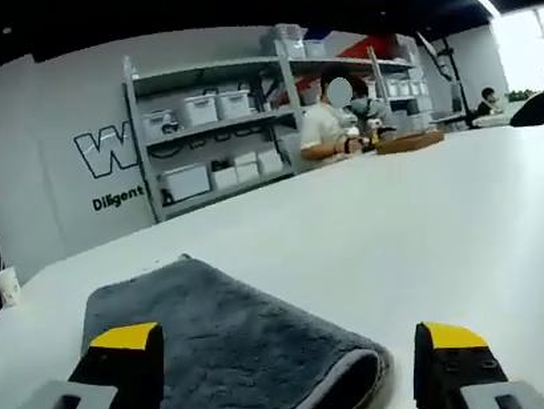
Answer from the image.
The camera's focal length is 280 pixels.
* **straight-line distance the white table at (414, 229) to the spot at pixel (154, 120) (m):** 2.267
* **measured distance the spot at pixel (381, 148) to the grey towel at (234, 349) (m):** 1.365
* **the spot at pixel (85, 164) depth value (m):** 2.243
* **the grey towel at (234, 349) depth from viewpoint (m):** 0.161
